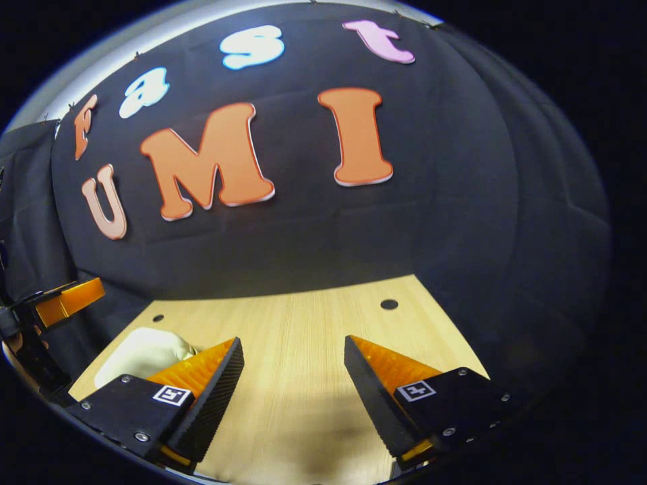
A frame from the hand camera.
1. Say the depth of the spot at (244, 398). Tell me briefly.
Roughly 12.9 inches.
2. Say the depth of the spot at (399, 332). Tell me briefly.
Roughly 19.0 inches.
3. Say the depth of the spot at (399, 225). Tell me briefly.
Roughly 24.4 inches.
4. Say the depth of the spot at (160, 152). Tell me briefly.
Roughly 17.1 inches.
